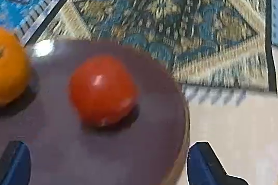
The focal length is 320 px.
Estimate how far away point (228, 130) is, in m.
0.221
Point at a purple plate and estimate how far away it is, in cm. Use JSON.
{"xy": [64, 168], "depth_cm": 21.2}
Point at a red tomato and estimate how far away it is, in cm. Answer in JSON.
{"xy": [101, 96], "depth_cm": 21.2}
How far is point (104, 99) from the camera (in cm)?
21.2
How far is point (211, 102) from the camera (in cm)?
24.4
